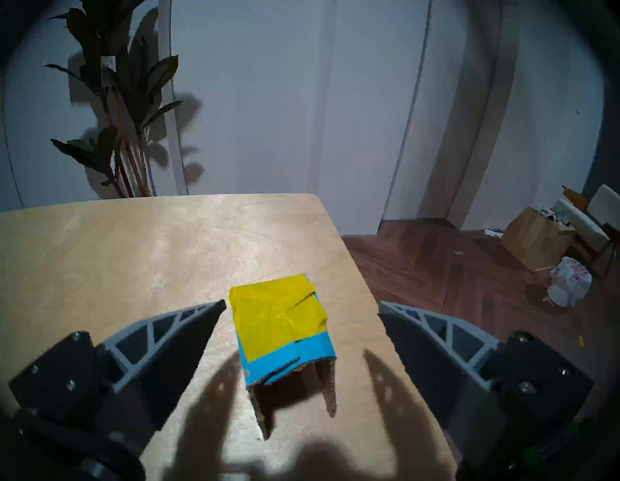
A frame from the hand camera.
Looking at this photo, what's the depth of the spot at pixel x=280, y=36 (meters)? I'd estimate 1.08 m.
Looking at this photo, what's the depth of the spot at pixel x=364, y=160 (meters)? I'd estimate 1.36 m.
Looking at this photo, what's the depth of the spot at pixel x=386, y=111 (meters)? I'd estimate 1.22 m.
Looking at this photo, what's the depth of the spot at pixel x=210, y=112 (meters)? I'd estimate 1.23 m.
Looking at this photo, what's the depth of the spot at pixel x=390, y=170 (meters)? I'd estimate 1.43 m.
